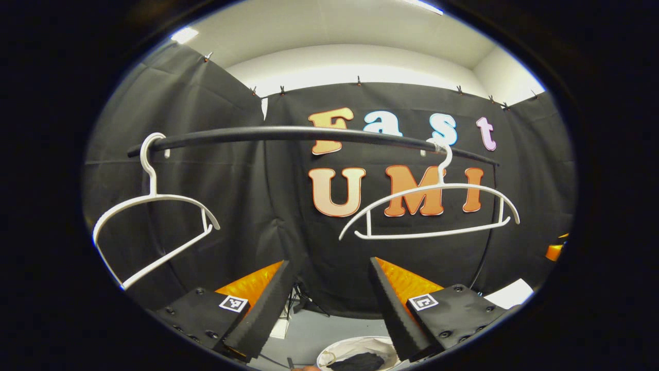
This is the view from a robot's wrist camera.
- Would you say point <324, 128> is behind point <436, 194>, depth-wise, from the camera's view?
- Nope
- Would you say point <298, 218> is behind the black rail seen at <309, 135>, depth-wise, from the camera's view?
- Yep
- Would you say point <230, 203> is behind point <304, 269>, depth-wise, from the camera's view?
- Nope
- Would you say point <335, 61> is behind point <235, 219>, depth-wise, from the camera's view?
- Yep
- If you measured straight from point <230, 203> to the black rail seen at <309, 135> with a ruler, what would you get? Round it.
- About 74cm apart.
